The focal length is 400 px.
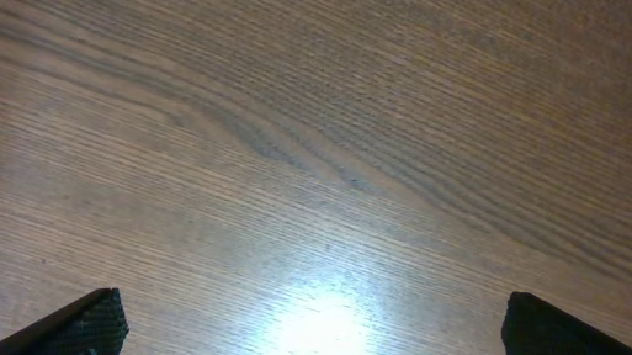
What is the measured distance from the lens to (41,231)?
0.201 m

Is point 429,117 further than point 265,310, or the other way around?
point 265,310

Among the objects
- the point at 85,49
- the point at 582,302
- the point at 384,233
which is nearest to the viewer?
the point at 85,49

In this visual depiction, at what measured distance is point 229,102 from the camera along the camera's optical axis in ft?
0.629

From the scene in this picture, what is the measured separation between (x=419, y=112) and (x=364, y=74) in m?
0.035

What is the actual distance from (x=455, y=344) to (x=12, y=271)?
0.820 ft

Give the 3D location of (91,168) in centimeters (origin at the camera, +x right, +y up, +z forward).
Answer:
(-11.1, 0.5, 19.5)

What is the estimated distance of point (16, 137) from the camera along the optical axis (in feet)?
0.615

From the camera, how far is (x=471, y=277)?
23.1cm

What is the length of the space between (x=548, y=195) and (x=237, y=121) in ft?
0.566

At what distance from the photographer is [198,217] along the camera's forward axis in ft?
0.678

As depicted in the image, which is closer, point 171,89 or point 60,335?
point 60,335

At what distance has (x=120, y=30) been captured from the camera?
178 millimetres

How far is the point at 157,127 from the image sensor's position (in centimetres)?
19.2

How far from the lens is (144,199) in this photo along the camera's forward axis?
0.201m

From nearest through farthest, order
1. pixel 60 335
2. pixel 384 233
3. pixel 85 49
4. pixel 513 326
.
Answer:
pixel 60 335 → pixel 513 326 → pixel 85 49 → pixel 384 233

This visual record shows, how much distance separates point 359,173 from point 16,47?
0.562ft

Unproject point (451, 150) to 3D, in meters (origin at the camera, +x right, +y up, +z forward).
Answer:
(0.070, 0.014, 0.208)

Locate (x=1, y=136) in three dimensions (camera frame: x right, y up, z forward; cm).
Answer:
(-15.0, 2.0, 18.7)

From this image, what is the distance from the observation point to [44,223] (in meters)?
0.201

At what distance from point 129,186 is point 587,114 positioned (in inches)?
9.41

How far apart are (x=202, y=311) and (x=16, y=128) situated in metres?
0.131

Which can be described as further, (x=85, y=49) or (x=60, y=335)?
(x=85, y=49)
